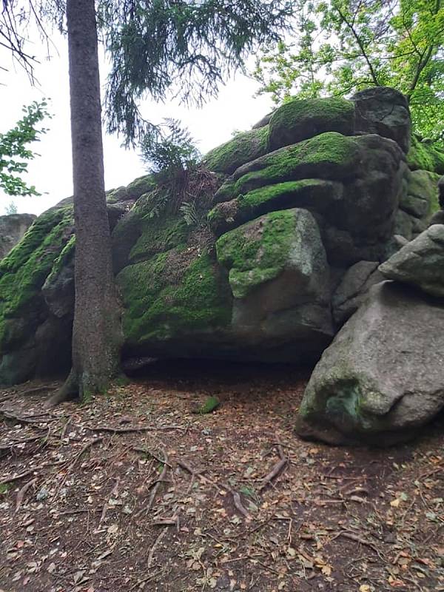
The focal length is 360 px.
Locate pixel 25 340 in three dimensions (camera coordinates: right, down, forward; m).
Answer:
(-4.13, 0.93, 7.52)

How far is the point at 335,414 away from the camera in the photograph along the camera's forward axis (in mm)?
4070

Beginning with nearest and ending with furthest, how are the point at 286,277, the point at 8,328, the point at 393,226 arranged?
the point at 286,277 → the point at 393,226 → the point at 8,328

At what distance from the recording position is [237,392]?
6.09 meters

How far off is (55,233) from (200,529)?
7078mm

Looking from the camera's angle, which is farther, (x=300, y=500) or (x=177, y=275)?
(x=177, y=275)

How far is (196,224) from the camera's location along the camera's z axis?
6.73 meters

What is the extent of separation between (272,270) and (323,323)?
47.7 inches

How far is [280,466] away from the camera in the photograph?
3.91 meters

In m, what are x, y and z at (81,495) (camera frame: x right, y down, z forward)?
(-1.53, 2.18, 3.90)

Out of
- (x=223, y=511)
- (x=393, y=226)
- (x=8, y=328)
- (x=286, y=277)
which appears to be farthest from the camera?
(x=8, y=328)

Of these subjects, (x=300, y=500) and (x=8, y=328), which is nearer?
(x=300, y=500)

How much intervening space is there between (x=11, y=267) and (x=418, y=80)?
14.6 metres

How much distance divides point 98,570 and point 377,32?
1656cm

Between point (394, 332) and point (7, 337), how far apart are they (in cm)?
723

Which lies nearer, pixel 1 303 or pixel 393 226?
pixel 393 226

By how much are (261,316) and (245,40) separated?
599 centimetres

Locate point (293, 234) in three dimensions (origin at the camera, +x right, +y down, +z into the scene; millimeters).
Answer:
(997, -852, 4988)

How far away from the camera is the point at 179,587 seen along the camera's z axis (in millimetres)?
2789

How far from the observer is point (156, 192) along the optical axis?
7.38 metres

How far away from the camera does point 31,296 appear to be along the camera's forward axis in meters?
7.52

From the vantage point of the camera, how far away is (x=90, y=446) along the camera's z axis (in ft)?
15.1

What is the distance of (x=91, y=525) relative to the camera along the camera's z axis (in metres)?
3.51
